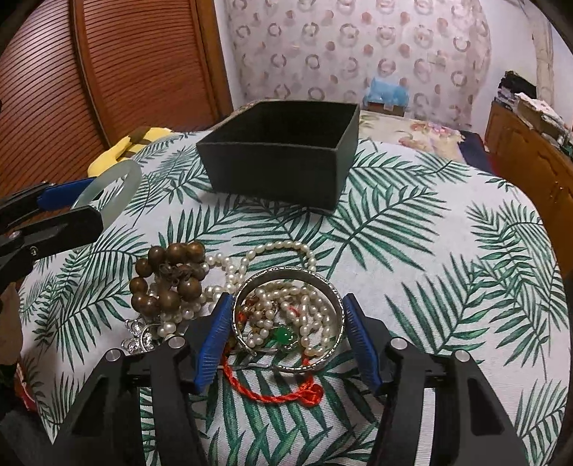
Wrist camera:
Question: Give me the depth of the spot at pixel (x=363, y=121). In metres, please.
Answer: That's 1.04 m.

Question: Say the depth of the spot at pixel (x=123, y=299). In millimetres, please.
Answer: About 146 mm.

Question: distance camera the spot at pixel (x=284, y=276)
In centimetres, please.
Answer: About 13 cm.

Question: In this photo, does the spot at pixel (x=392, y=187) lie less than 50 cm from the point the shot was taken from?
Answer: Yes.

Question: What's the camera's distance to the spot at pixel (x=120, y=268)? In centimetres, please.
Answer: 17 cm.

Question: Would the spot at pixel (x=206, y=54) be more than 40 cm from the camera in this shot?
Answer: Yes.

